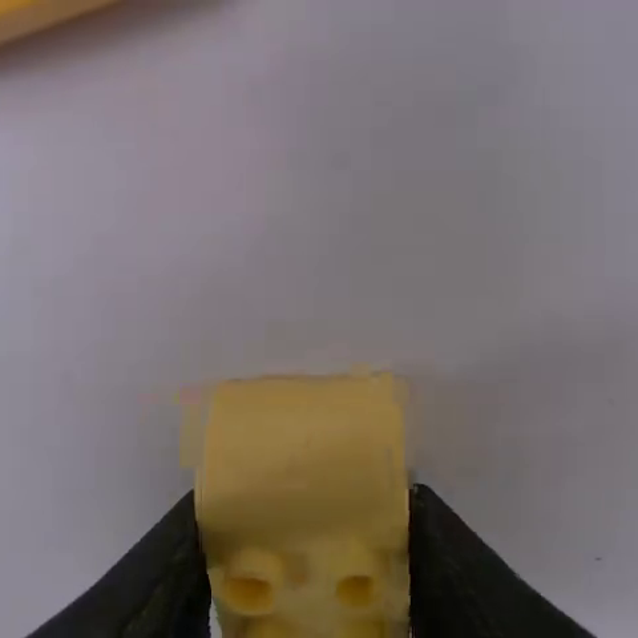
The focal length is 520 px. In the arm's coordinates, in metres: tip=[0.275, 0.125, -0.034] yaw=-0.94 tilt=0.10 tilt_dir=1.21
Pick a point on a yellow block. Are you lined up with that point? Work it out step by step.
Yellow block: pixel (305, 459)
Going straight down, the gripper lands at: (312, 516)
Gap right in the picture ~ 0.000 m
Gap up in the picture ~ 0.021 m
Picture right, in the arm's axes = (cos(yaw), sin(yaw)) = (cos(-0.94), sin(-0.94)) = (0.590, -0.808)
Picture up, in the arm's axes = (-sin(yaw), cos(yaw)) = (0.808, 0.590)
Move = gap right * picture right + gap up * picture up = 0.000 * (0.590, -0.808) + 0.021 * (0.808, 0.590) = (0.017, 0.012) m
Goal = tip + move = (0.275, 0.125) + (0.017, 0.012) = (0.292, 0.137) m
Length of the move = sqrt(0.017**2 + 0.012**2) = 0.021 m
Lined up (within 0.02 m)? 0.021 >= 0.02, so no
